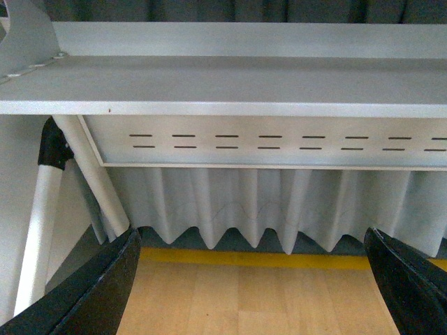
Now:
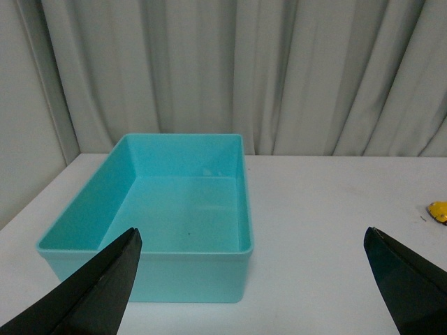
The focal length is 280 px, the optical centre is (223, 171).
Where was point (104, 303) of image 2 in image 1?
on the gripper
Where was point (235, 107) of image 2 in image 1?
hidden
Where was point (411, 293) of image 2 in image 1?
on the gripper
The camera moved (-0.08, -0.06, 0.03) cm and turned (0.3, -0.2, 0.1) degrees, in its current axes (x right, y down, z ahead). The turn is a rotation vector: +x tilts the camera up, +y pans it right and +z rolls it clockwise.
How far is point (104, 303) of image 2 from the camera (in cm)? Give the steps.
Same point in image 1: it moves with the camera, so can't triangulate
Depth by eye ≈ 7.6 cm
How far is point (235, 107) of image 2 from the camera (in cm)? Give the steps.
Same point in image 1: hidden, so can't triangulate
Depth by eye ≈ 60.3 cm
